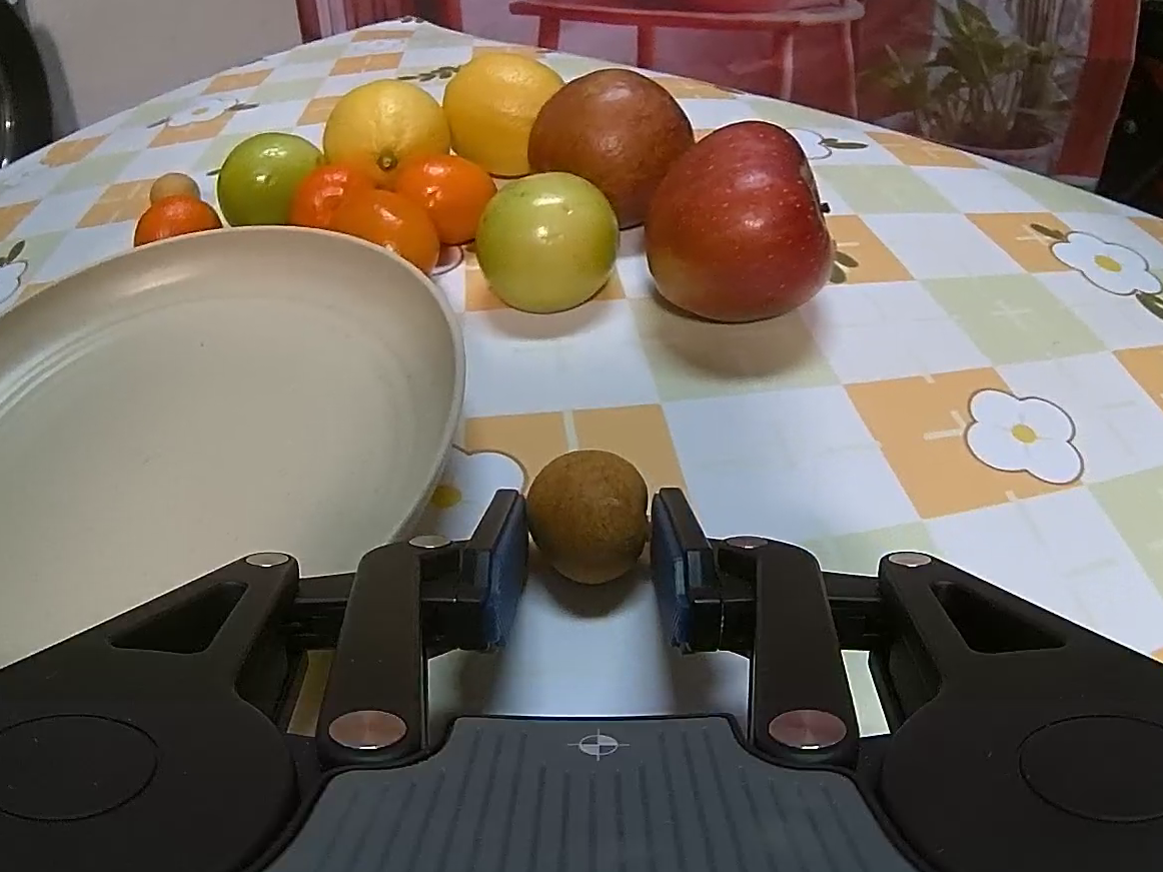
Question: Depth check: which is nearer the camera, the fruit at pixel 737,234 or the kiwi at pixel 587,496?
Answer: the kiwi

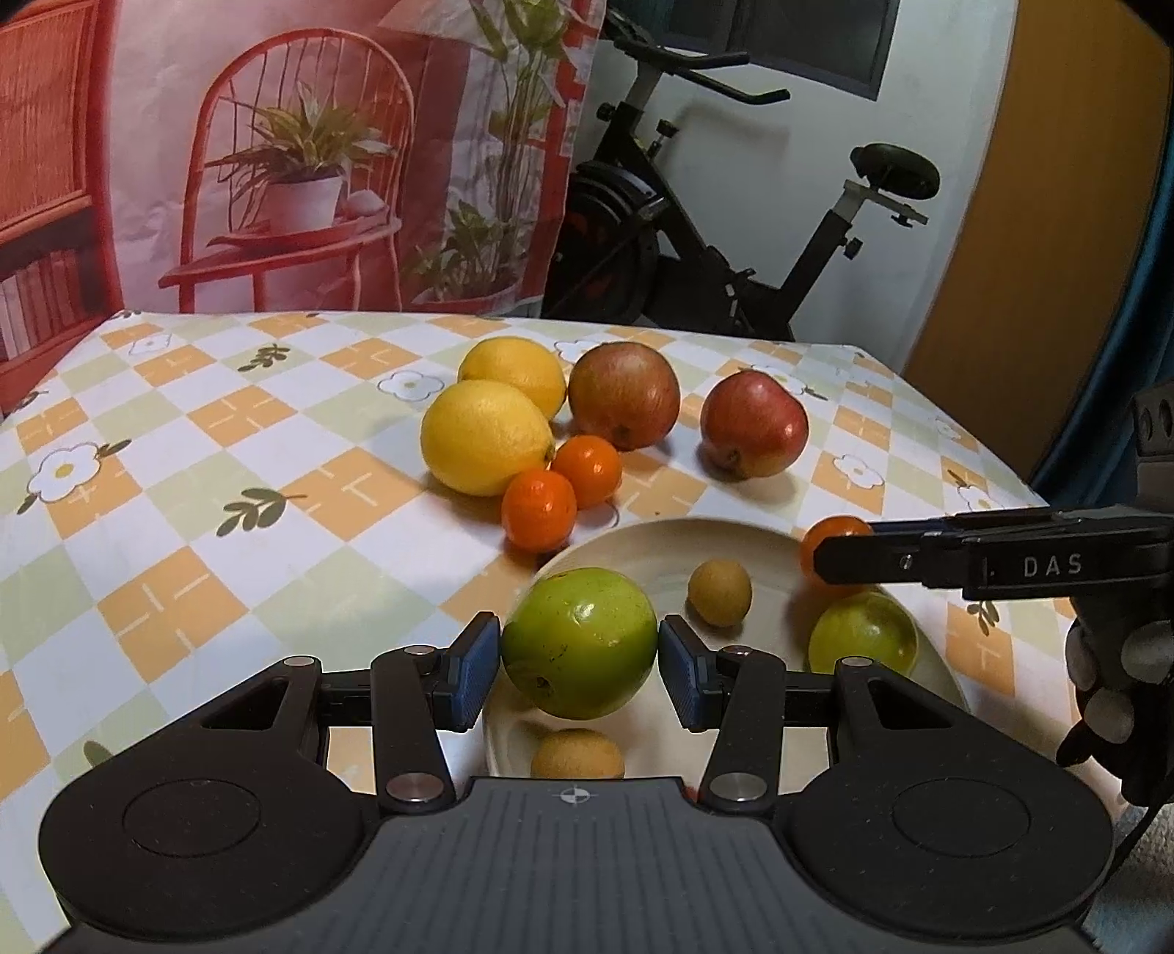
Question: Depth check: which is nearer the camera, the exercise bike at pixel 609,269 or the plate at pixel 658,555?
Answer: the plate

